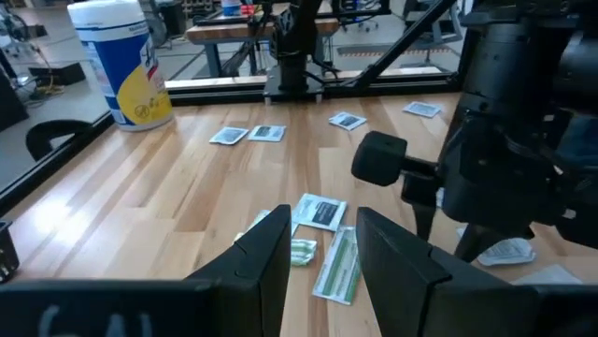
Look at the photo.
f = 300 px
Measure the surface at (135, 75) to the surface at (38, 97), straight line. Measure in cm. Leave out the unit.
385.5
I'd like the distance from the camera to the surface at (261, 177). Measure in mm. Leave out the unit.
433
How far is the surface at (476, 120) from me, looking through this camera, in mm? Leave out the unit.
195
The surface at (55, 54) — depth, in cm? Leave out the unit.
379.0
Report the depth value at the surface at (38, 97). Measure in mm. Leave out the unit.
3305
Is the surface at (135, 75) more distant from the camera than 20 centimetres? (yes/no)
yes
